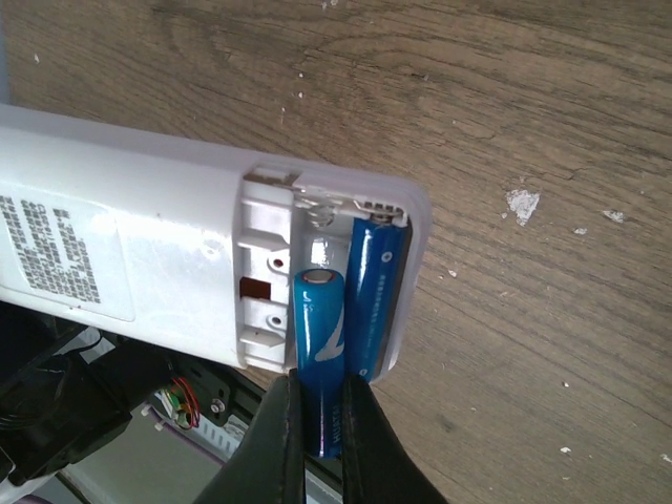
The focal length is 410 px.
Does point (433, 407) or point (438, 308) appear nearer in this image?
point (438, 308)

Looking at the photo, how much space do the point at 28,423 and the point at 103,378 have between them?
6.7 cm

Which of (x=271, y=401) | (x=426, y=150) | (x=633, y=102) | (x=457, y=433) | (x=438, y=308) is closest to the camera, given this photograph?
(x=271, y=401)

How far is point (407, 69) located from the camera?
0.23m

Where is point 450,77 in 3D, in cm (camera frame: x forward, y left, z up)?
(21.9, -6.3, 9.4)

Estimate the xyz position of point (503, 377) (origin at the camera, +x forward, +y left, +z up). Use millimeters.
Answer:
(264, -110, -81)

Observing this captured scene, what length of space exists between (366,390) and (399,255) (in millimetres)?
28

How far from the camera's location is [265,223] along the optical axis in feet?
0.26

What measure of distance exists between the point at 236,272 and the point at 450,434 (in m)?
0.27

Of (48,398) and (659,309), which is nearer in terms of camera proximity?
(659,309)

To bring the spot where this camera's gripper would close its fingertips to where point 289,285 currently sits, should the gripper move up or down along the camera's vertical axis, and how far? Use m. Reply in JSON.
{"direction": "up", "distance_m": 0.027}

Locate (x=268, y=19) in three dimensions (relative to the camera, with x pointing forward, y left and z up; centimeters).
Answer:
(25.8, 4.2, 14.8)

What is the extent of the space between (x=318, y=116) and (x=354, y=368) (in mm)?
207

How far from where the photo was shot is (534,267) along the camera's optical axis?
0.23m

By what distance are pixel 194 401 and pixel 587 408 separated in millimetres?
359

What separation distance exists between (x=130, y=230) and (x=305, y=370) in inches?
1.80

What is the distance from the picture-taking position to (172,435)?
0.50 meters

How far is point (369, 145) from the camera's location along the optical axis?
25.5cm

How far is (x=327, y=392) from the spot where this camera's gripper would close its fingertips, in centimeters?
1.1

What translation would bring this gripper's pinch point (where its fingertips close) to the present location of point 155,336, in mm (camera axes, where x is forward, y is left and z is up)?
(4, 45, 14)

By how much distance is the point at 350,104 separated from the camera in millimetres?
251

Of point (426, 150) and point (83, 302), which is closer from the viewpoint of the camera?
point (83, 302)

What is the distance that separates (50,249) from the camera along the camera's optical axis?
92 millimetres

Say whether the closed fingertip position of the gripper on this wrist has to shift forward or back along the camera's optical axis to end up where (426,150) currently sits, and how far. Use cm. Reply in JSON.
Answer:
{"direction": "forward", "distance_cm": 14.3}

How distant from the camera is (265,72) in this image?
272 mm

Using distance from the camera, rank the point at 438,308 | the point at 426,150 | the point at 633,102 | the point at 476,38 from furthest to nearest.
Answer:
the point at 438,308 > the point at 426,150 > the point at 476,38 > the point at 633,102

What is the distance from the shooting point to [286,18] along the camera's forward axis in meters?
0.25
